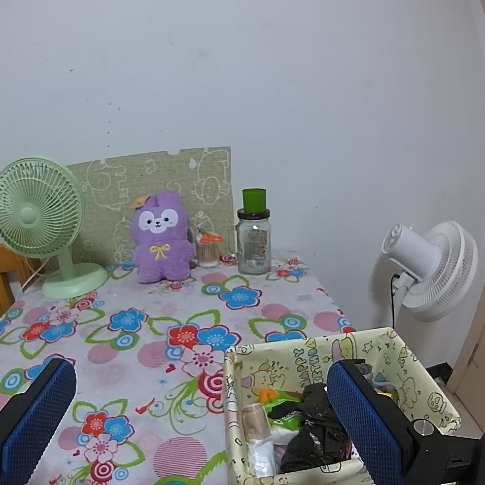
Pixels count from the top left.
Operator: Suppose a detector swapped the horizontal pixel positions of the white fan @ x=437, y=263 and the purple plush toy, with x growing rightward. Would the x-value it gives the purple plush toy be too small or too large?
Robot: too large
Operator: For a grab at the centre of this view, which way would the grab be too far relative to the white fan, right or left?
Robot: left
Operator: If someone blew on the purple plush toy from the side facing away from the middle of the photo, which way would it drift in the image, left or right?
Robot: right
